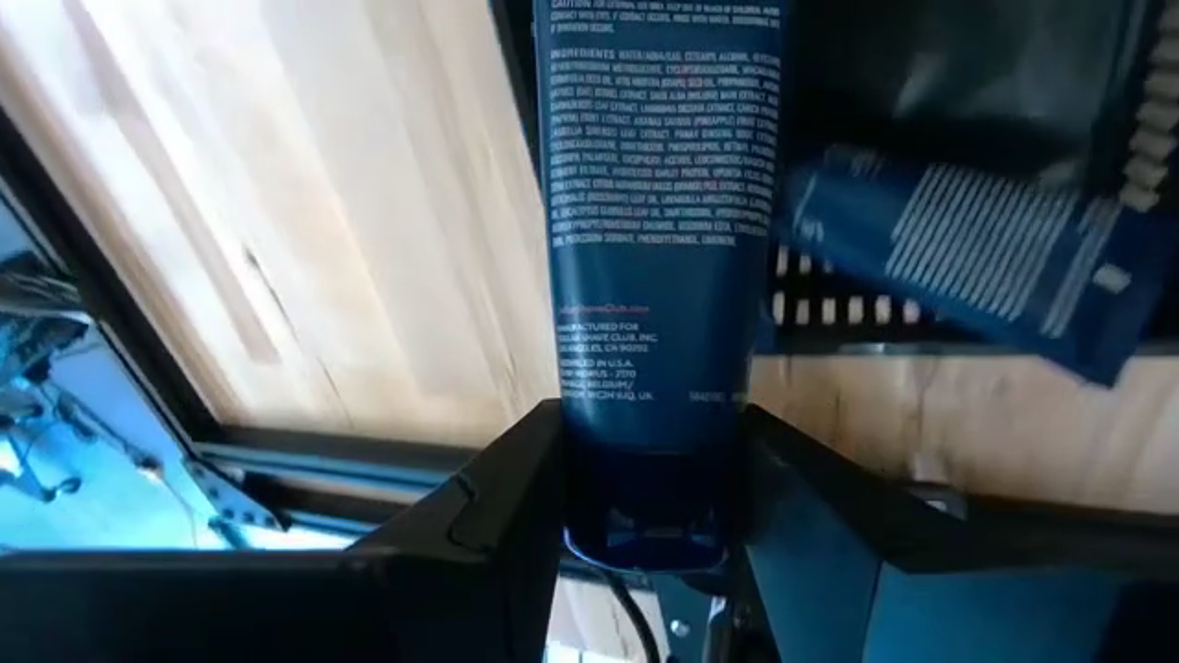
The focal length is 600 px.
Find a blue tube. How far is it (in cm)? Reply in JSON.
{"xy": [660, 70], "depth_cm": 7.9}
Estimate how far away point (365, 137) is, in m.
0.237
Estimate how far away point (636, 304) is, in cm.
8.6
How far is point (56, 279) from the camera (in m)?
0.329
